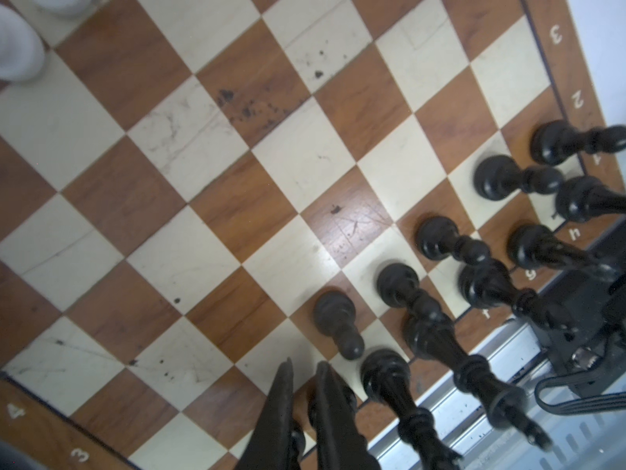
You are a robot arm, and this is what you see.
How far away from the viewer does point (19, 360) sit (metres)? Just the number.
0.082
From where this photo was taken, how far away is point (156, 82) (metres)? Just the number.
0.074
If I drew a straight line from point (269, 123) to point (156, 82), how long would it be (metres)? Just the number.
0.034
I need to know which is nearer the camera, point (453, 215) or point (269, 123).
point (269, 123)
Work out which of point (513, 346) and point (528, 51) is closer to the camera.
point (528, 51)
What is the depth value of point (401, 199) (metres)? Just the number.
0.097
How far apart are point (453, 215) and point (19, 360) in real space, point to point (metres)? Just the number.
0.155
